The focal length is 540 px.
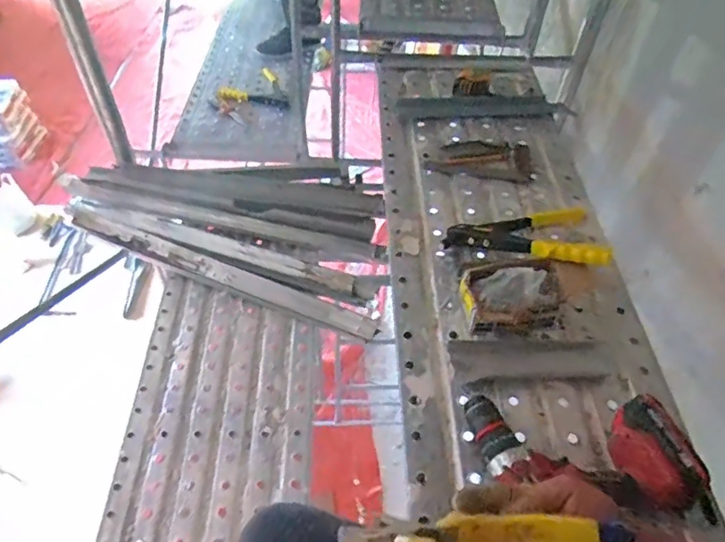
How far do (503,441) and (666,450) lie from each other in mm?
181

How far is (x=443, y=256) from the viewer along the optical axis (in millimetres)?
865

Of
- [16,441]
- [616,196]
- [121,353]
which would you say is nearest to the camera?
[616,196]

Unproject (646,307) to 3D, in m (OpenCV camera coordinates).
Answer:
(0.571, 0.074, 1.088)

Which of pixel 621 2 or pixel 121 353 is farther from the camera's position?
pixel 121 353

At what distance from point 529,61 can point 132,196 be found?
1027mm

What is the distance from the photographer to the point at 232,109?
5.690ft

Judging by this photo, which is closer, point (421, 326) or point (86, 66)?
point (421, 326)

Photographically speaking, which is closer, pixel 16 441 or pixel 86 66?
pixel 86 66

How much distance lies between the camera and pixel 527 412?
0.705 m

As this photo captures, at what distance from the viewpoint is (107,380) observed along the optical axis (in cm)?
250.3

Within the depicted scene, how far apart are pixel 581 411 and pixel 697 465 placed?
144 mm

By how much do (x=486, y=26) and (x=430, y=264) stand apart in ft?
2.535

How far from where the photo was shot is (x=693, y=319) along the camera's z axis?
1.019m

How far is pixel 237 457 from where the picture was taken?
1077mm

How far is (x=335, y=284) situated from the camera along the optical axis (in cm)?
126.0

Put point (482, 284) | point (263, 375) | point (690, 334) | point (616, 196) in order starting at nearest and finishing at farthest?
point (482, 284) < point (690, 334) < point (263, 375) < point (616, 196)

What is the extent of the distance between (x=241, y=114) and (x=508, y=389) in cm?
134.3

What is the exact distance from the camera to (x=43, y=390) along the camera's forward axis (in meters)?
2.472

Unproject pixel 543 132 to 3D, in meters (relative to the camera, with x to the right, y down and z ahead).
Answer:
(0.359, -0.275, 1.075)

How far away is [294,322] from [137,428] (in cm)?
38.7

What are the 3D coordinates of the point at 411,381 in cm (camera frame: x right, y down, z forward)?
(6.6, 15.1, 73.6)

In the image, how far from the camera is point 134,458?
1036mm
